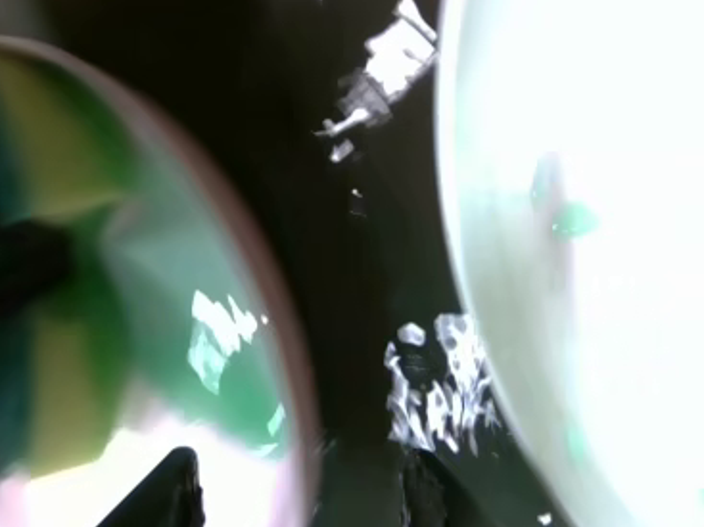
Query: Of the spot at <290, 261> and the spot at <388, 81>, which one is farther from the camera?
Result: the spot at <290, 261>
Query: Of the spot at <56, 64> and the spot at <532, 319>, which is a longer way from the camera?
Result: the spot at <56, 64>
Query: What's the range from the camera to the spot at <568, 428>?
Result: 0.116m
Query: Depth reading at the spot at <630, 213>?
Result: 0.102m
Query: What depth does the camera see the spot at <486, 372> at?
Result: 0.123m
